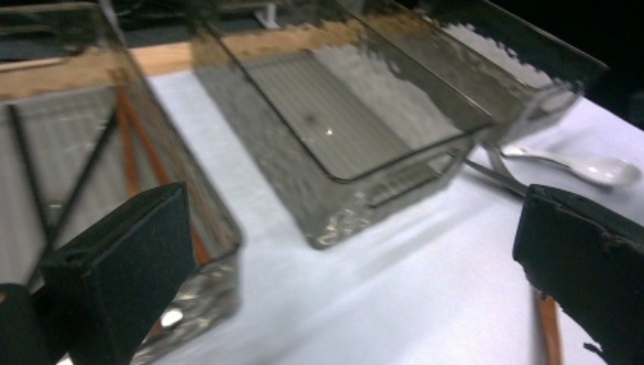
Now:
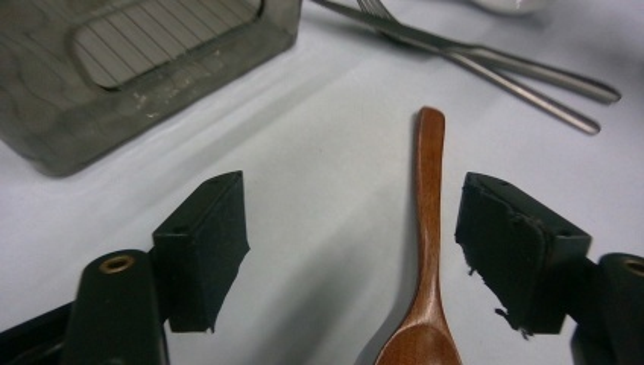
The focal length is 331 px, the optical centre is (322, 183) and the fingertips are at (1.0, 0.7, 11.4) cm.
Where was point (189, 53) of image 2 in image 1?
[407, 191]
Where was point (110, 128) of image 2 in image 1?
[354, 226]
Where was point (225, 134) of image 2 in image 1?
[409, 240]
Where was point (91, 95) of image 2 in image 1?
[360, 209]
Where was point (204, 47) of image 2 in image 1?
[414, 188]
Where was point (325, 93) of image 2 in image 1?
[469, 223]
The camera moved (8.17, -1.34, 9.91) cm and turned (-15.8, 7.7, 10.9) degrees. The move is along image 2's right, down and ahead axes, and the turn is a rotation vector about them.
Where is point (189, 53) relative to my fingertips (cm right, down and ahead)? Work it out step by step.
Same point in image 1: (407, 191)
Lens distortion: small
Corrected for the turn = (407, 191) rotated by (15.8, -7.7, -10.9) degrees = (354, 87)
Parallax in x = 354 − 189 = 165 px
Pixels from centre = 354 − 322 = 32 px
Depth = (focal length × move right − pixels from centre × move ahead) / parallax = (331 × 8.17 − 32 × 9.91) / 165 = (2704.27 − 317.12) / 165 = 2387.15 / 165 = 14.5 cm
Right of the camera = (x − centre x) × depth / focal length = (189 − 322) × 14.5 / 331 = -5.8 cm
Down from the camera = (y − centre y) × depth / focal length = (53 − 183) × 14.5 / 331 = -5.7 cm
From the fingertips = (right, down, depth) − fingertips = (-5.8, -5.7, 14.5) − (1.0, 0.7, 11.4) = (-6.8, -6.4, 3.1) cm
Between the fingers? no
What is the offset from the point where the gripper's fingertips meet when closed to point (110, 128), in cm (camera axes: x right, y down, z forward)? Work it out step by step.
Same point in image 1: (354, 226)
Lens distortion: small
Corrected for the turn = (354, 226) rotated by (15.8, -7.7, -10.9) degrees = (308, 132)
Parallax in x = 308 − 110 = 198 px
Pixels from centre = 308 − 322 = -14 px
Depth = (focal length × move right − pixels from centre × move ahead) / parallax = (331 × 8.17 − (-14) × 9.91) / 198 = (2704.27 − (-138.74)) / 198 = 2843.01 / 198 = 14.4 cm
Right of the camera = (x − centre x) × depth / focal length = (110 − 322) × 14.4 / 331 = -9.2 cm
Down from the camera = (y − centre y) × depth / focal length = (128 − 183) × 14.4 / 331 = -2.4 cm
From the fingertips = (right, down, depth) − fingertips = (-9.2, -2.4, 14.4) − (1.0, 0.7, 11.4) = (-10.2, -3.1, 3.0) cm
Between the fingers? no
